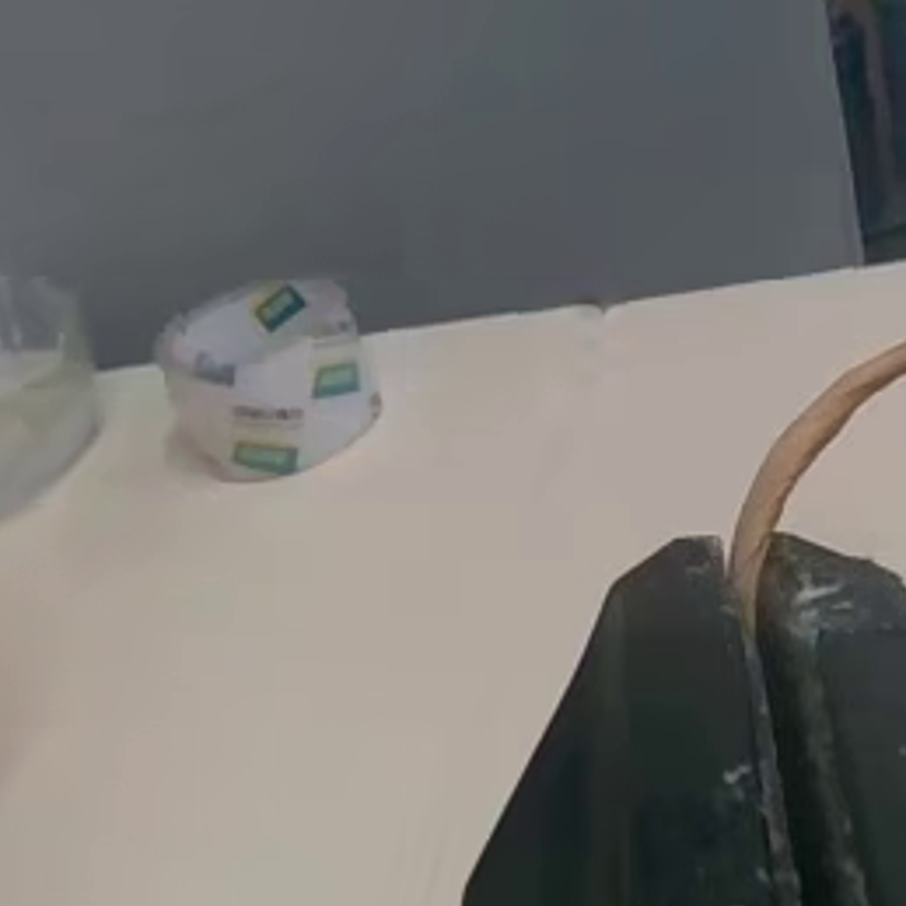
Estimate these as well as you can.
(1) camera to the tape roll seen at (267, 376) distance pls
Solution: About 0.59 metres
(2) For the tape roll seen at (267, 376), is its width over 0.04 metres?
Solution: Yes
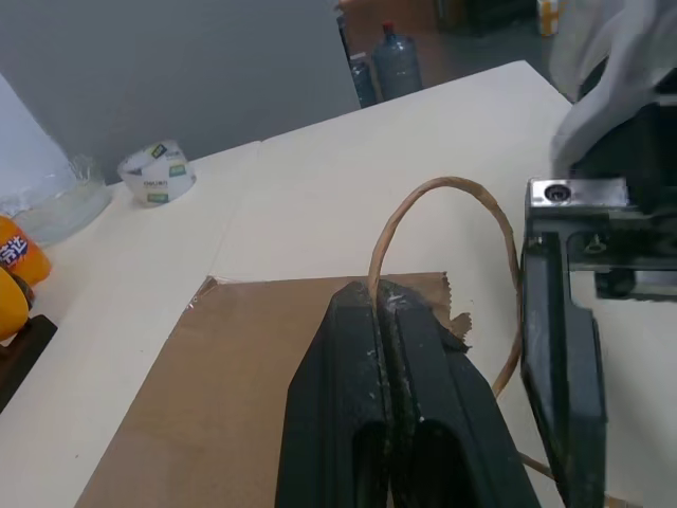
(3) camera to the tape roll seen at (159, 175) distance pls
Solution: About 0.55 metres
